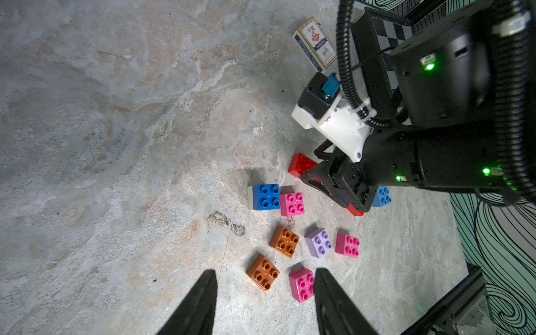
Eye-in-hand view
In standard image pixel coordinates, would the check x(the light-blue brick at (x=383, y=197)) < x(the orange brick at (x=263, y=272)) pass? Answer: no
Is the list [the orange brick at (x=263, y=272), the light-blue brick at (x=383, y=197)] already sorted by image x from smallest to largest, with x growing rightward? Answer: yes
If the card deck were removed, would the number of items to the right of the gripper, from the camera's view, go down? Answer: yes
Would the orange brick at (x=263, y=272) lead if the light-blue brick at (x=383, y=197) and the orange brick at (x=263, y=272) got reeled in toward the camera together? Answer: yes
